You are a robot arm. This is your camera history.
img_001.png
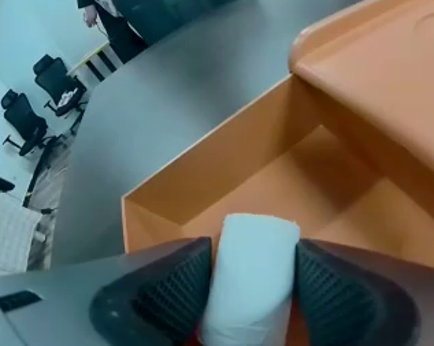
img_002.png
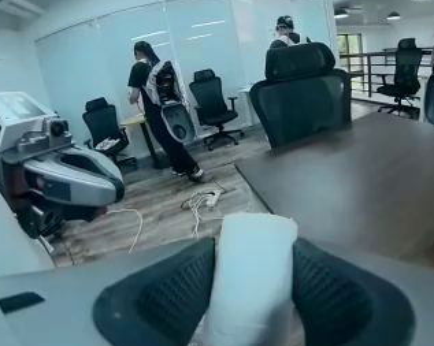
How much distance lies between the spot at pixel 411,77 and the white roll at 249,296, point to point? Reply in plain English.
distance from the spot at pixel 411,77 to the white roll at 249,296 is roughly 3.507m
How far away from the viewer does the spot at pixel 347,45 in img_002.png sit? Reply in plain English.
The spot at pixel 347,45 in img_002.png sits 3.700m from the camera.
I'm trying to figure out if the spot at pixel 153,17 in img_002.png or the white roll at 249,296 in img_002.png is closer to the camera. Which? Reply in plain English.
The nearer to the camera, of the spot at pixel 153,17 in img_002.png and the white roll at 249,296 in img_002.png, is the white roll at 249,296 in img_002.png.
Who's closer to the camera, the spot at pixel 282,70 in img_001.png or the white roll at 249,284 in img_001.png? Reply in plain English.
Of the spot at pixel 282,70 in img_001.png and the white roll at 249,284 in img_001.png, the lower depth value goes to the white roll at 249,284 in img_001.png.
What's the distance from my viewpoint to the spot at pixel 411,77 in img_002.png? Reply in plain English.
The estimated depth of the spot at pixel 411,77 in img_002.png from the camera is 1.917m.
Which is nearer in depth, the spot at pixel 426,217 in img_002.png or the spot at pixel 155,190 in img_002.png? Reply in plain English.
Between the spot at pixel 426,217 in img_002.png and the spot at pixel 155,190 in img_002.png, the one that comes first in depth is the spot at pixel 426,217 in img_002.png.
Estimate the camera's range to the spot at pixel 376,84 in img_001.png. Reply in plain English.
From where the picture was taken, the spot at pixel 376,84 in img_001.png is about 0.069m away.
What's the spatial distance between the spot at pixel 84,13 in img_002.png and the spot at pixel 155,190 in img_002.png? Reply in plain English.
The spot at pixel 84,13 in img_002.png and the spot at pixel 155,190 in img_002.png sit about 2.927m from each other.
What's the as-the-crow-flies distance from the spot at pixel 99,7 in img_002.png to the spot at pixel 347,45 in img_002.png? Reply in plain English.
The straight-line distance between the spot at pixel 99,7 in img_002.png and the spot at pixel 347,45 in img_002.png is 5.164m.
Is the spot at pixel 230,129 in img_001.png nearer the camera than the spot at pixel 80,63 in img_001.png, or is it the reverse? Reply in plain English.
In the comparison between the spot at pixel 230,129 in img_001.png and the spot at pixel 80,63 in img_001.png, the closer to the camera is the spot at pixel 230,129 in img_001.png.
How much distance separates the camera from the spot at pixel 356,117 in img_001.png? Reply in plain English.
The spot at pixel 356,117 in img_001.png is at a depth of 0.077m.
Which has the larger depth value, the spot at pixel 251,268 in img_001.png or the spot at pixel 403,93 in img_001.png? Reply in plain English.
Between the spot at pixel 251,268 in img_001.png and the spot at pixel 403,93 in img_001.png, the one lying at greater depth is the spot at pixel 251,268 in img_001.png.
